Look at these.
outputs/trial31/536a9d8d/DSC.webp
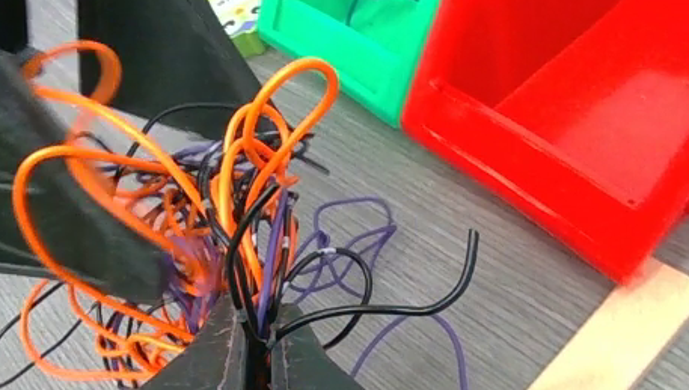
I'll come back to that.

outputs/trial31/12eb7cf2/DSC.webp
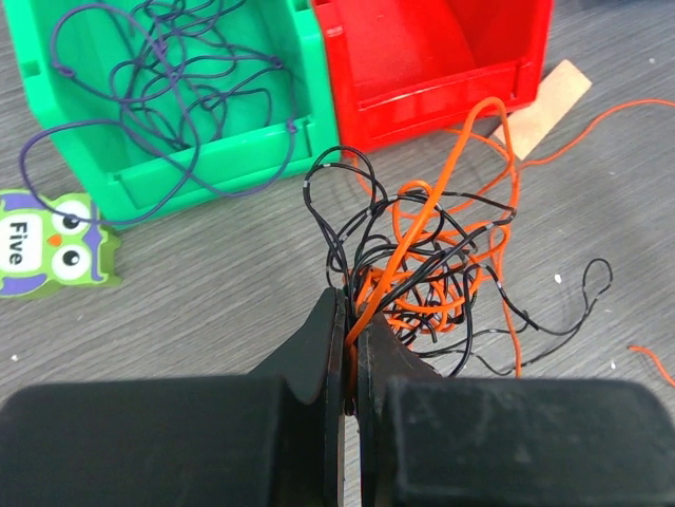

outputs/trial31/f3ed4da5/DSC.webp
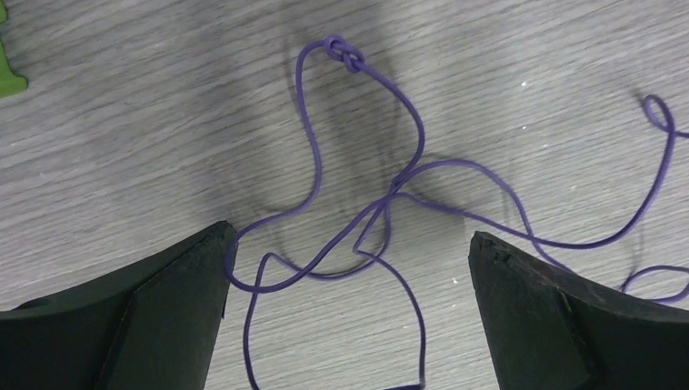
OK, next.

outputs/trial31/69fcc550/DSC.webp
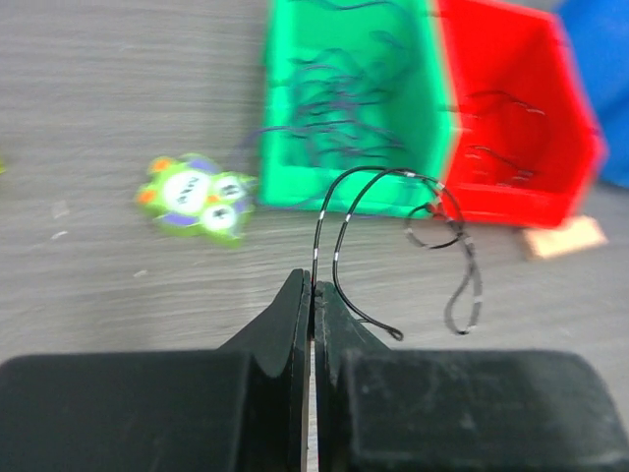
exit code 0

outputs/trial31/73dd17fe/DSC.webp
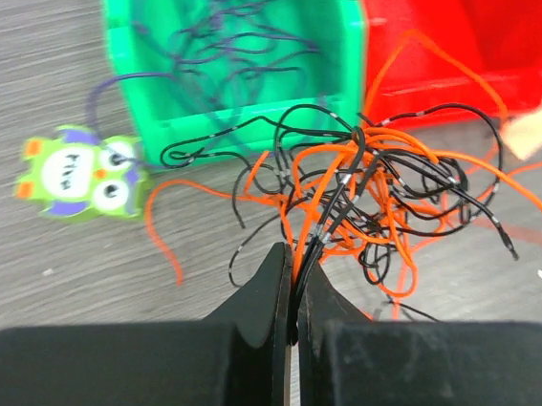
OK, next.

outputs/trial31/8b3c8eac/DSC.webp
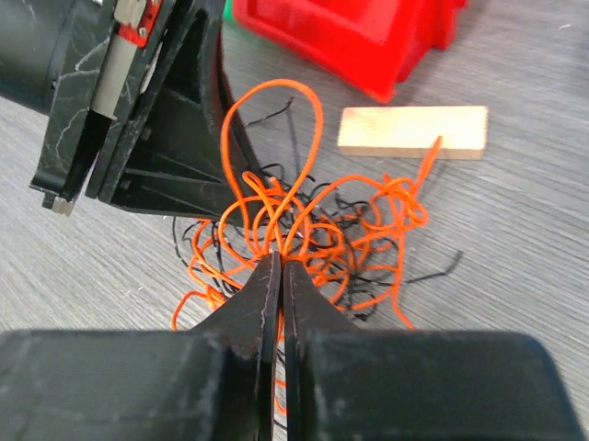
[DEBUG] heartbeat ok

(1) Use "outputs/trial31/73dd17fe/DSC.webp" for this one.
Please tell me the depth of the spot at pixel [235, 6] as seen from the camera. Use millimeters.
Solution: 283 mm.
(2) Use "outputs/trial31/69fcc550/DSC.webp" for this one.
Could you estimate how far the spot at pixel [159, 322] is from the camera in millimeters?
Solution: 260 mm.
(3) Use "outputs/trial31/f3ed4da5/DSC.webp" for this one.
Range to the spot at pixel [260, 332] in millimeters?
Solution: 179 mm.
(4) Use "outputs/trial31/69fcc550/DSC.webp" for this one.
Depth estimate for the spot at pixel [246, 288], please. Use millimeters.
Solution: 281 mm.
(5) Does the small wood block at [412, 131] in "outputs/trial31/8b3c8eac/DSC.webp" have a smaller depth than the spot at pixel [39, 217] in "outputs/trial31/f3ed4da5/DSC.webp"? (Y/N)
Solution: N.
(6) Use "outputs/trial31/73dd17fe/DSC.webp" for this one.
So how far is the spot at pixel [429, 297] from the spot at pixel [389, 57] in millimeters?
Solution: 164 mm.
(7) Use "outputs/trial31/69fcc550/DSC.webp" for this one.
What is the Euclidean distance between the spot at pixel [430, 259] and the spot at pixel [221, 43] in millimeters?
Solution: 248 mm.
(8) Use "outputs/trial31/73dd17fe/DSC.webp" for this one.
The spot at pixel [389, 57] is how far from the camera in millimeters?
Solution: 282 mm.
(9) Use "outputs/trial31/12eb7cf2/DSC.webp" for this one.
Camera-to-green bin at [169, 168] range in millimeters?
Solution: 218 mm.
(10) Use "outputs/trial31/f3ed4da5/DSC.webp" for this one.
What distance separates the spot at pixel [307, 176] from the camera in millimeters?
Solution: 144 mm.
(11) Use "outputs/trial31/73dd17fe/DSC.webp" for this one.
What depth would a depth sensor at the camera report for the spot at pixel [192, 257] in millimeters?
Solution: 252 mm.
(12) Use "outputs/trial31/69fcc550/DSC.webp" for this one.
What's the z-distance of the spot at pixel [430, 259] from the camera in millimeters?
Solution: 324 mm.
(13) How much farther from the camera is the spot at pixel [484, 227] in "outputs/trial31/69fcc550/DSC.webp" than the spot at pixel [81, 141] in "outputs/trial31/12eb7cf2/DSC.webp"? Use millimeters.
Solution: 150 mm.
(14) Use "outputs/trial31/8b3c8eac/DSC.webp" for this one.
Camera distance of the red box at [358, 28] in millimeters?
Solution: 201 mm.
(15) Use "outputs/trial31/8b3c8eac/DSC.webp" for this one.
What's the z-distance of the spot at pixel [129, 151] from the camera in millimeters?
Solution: 146 mm.
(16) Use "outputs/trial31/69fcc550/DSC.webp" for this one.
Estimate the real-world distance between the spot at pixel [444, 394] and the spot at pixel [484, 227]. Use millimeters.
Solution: 343 mm.
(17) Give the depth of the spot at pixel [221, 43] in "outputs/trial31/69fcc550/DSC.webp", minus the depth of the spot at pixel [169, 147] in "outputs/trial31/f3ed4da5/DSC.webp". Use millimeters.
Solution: 221 mm.
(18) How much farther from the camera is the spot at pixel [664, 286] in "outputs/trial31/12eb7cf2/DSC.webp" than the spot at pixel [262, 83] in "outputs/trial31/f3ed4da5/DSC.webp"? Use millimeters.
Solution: 150 mm.
